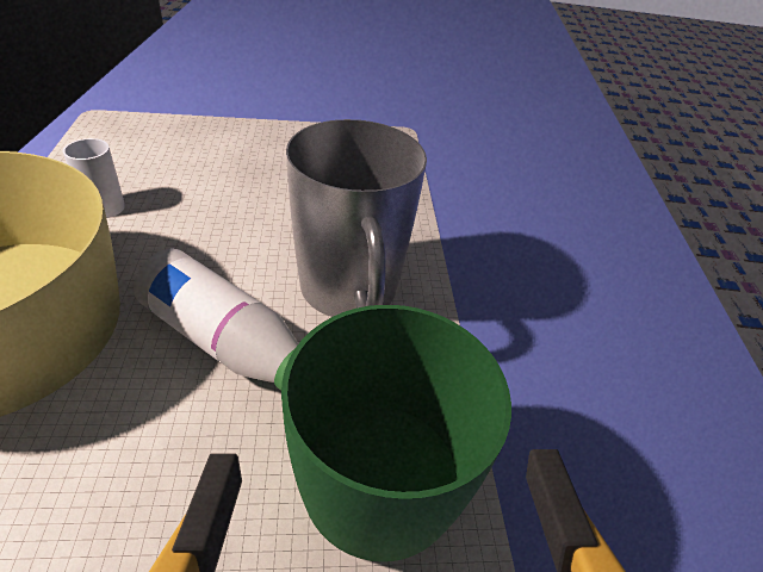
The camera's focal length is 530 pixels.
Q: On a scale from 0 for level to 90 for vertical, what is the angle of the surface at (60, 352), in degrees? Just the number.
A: 83
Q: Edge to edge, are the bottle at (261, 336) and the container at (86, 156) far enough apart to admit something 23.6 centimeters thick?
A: no
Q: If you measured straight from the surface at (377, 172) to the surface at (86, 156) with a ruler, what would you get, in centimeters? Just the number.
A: 25.0
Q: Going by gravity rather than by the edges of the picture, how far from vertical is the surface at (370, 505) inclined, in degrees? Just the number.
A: 1
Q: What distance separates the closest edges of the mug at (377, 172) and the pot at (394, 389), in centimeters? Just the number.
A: 3.0
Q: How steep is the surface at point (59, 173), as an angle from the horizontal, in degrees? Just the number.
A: 87
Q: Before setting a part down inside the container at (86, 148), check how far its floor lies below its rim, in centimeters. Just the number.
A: 5.4
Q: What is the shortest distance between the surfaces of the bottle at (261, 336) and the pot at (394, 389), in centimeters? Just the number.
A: 1.9
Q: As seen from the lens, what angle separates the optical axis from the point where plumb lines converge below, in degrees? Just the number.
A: 47
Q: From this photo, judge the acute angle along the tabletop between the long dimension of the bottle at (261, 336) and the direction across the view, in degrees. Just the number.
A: 36
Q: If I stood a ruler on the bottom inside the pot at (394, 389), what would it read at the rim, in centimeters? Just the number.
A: 8.3
